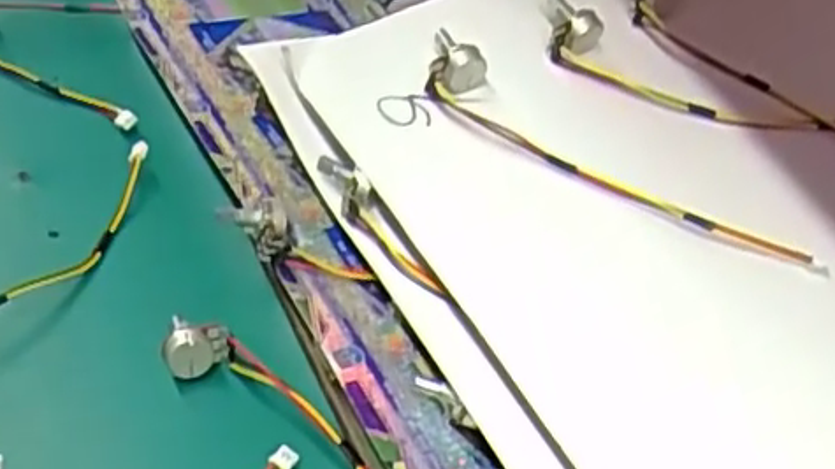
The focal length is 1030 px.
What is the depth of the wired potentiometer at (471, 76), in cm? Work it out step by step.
Opposite edges: (437, 33), (823, 272)
Physical size ≈ 16.0 cm
Apparent size = √((823 − 437)² + (272 − 33)²) = 454 px
Depth = focal length × physical size ÷ apparent size = 1030 × 16.0 ÷ 454 = 36.3 cm
